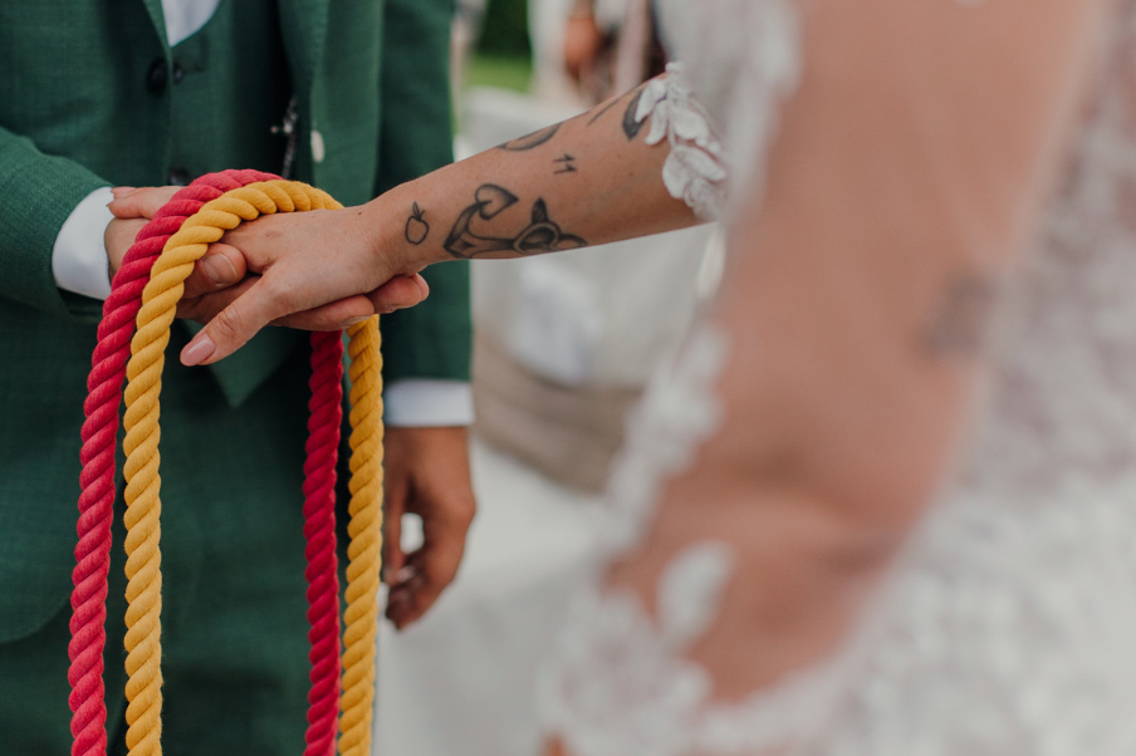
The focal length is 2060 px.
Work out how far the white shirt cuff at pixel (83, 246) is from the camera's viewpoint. 1.39 metres
